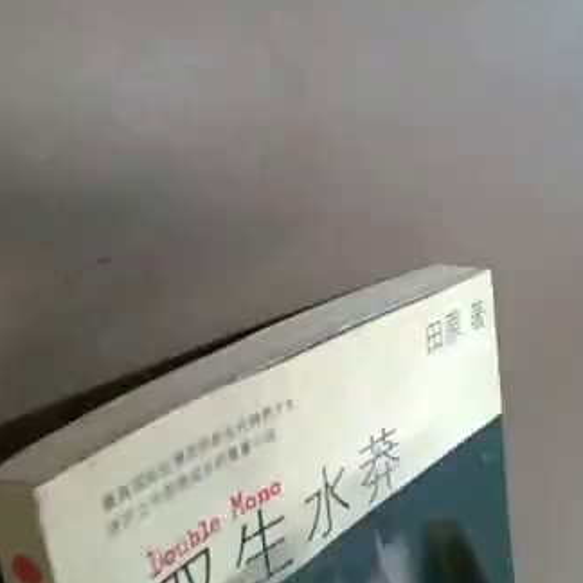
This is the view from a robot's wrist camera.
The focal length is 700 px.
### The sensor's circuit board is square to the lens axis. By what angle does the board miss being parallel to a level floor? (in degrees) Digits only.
37

